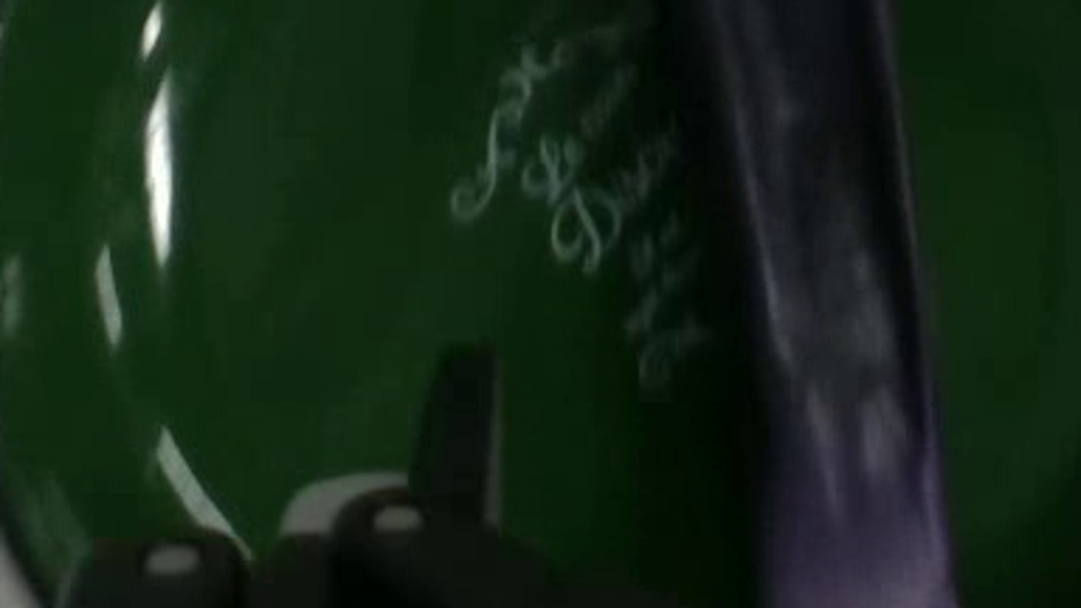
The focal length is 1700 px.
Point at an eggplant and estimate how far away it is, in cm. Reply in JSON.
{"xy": [792, 254], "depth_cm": 27.5}
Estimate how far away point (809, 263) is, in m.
0.275
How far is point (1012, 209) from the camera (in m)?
0.305
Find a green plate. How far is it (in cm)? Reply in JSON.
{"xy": [251, 254], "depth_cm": 29.8}
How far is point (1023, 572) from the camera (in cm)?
28.8
